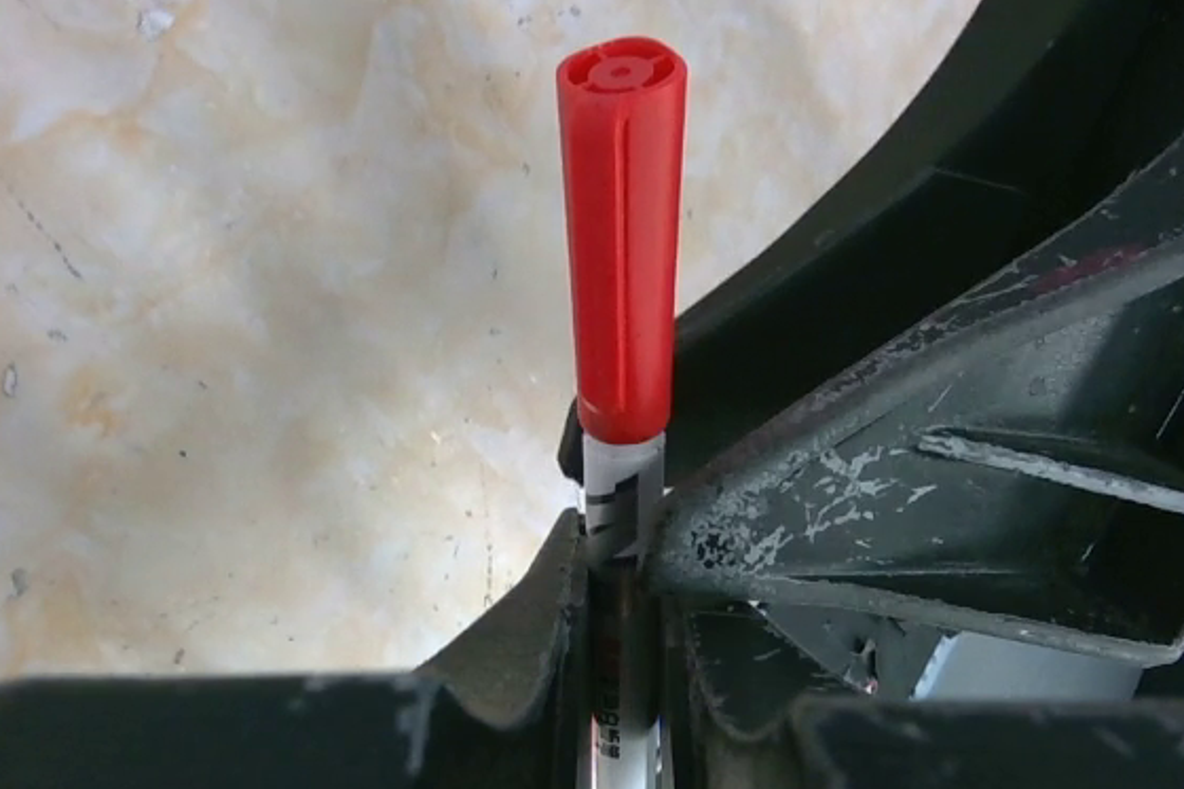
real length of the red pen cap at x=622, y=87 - 4.2 cm
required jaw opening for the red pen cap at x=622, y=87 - 1.0 cm
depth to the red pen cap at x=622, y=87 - 7.2 cm
